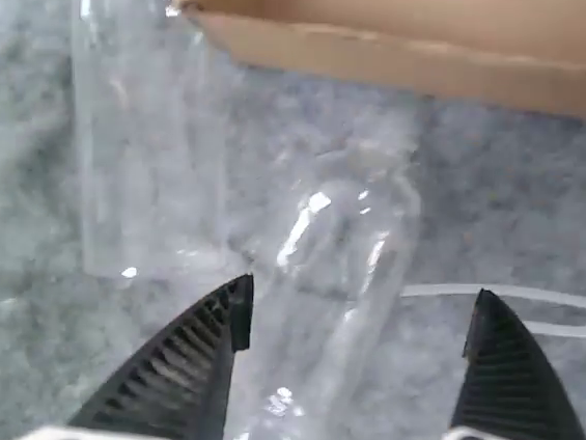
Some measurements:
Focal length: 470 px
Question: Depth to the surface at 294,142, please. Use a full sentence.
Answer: Along the camera's viewing axis, the surface at 294,142 is 16.1cm out.

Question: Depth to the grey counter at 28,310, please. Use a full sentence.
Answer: Along the camera's viewing axis, the grey counter at 28,310 is 18.0cm out.

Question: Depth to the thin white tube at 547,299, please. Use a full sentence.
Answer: Along the camera's viewing axis, the thin white tube at 547,299 is 15.1cm out.

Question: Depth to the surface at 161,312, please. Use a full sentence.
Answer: Along the camera's viewing axis, the surface at 161,312 is 17.2cm out.

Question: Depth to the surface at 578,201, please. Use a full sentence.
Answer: Along the camera's viewing axis, the surface at 578,201 is 14.7cm out.

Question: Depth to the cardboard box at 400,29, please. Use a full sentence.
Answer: Along the camera's viewing axis, the cardboard box at 400,29 is 16.0cm out.

